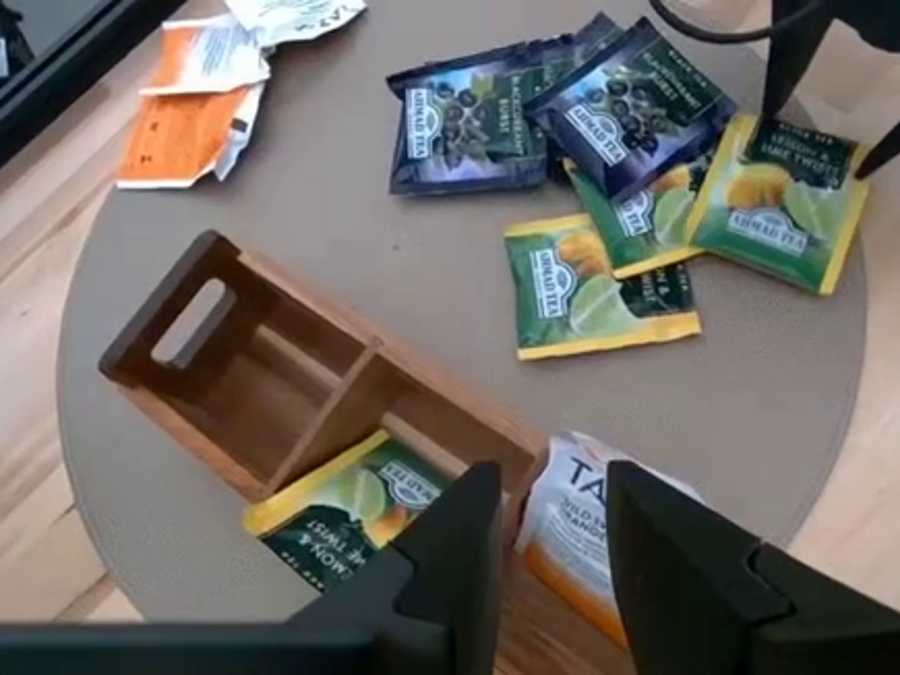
Question: To tow the yellow-green tea sachet at (783, 197) toward the nearer side edge of the picture, do you pull it right?
Answer: yes

Question: Would nudging the camera leftward bring the yellow-green tea sachet at (783, 197) closer to the middle of the view?
Answer: no

